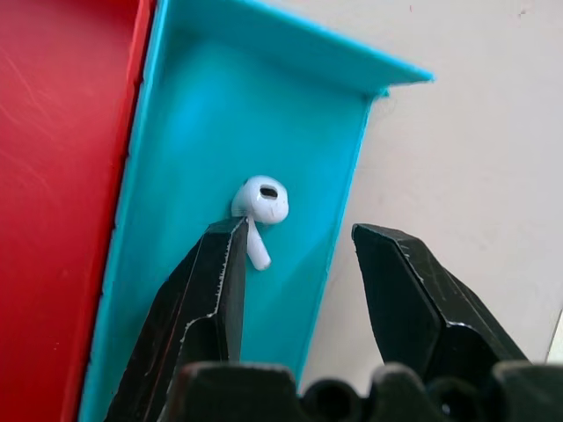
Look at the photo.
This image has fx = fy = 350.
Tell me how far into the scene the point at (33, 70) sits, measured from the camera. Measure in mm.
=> 94 millimeters
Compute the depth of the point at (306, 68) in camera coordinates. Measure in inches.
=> 4.4 inches
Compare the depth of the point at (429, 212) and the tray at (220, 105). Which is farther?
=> the point at (429, 212)
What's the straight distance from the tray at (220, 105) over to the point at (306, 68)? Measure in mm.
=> 31 millimeters
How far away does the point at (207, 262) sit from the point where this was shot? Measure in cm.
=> 7.1 centimeters
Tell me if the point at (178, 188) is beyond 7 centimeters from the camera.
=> yes
